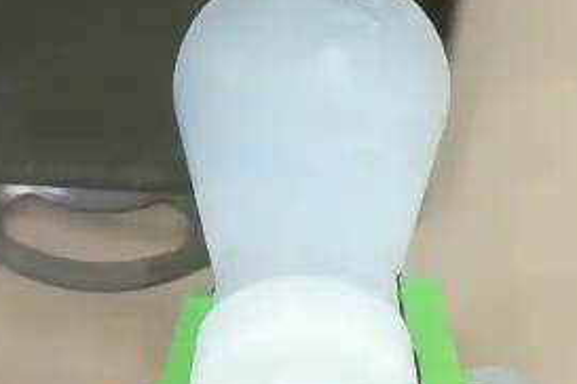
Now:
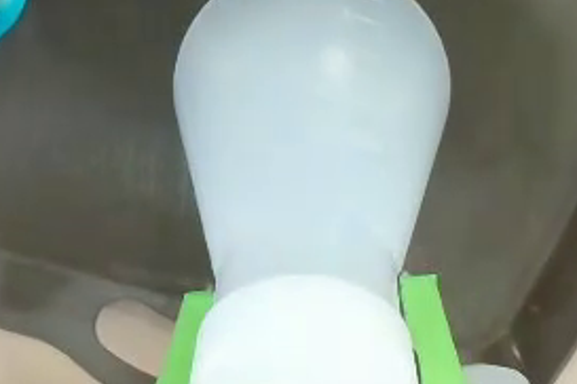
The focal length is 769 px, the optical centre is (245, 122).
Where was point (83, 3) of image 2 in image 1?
out of view
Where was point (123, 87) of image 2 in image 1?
out of view
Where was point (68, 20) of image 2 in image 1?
out of view
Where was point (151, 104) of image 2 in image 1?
[11, 7]
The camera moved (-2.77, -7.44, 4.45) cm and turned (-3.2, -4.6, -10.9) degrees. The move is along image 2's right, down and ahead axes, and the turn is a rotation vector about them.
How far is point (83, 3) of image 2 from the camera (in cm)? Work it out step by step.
Same point in image 1: out of view, so can't triangulate
Depth by eye ~ 25.2 cm
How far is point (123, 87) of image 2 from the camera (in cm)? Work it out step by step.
Same point in image 1: out of view, so can't triangulate
Depth by eye ~ 26.6 cm
